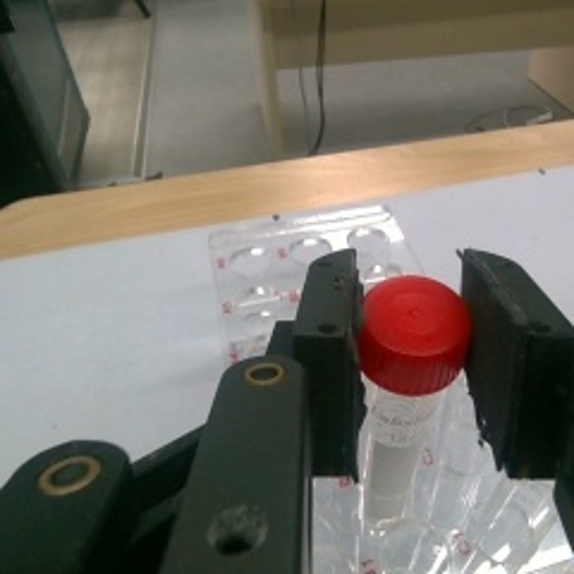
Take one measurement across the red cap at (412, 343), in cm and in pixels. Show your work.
Real span ≈ 2.2 cm
Opposite edges: (405, 393), (423, 279)
Span in pixels = √((423 − 405)² + (393 − 279)²) = 115 px
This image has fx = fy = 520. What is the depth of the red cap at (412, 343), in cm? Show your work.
Distance = focal length × real span ÷ span in pixels = 520 × 2.2 ÷ 115 = 9.9 cm
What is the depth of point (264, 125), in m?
1.88
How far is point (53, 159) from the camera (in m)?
1.29
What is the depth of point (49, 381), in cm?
24.8
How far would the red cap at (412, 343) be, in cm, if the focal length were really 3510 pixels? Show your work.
Distance = focal length × real span ÷ span in pixels = 3510 × 2.2 ÷ 115 = 67.1 cm
